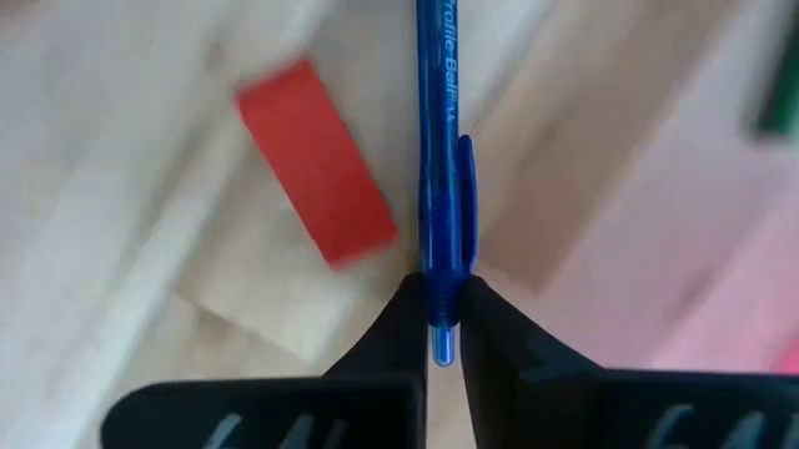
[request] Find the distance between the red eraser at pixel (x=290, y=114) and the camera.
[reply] 9.6 centimetres
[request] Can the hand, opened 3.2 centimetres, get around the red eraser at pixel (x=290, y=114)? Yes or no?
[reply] yes
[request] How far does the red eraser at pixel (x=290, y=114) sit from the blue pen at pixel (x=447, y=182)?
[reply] 4.1 centimetres
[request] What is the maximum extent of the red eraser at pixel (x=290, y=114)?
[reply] 4.7 centimetres
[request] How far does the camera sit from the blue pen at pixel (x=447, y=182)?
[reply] 9.5 centimetres
